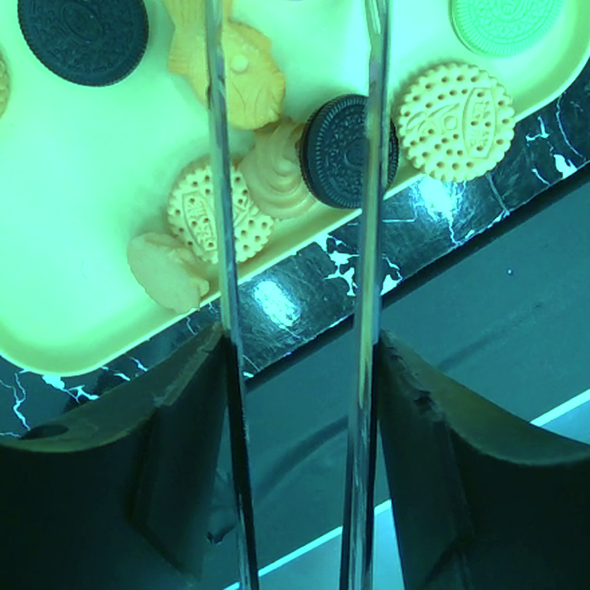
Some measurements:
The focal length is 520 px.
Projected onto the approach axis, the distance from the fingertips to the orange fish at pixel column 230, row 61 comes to 4 inches.
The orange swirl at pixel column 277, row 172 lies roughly 4 inches from the fingertips.
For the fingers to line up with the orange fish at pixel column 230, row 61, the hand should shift 1 inch left.
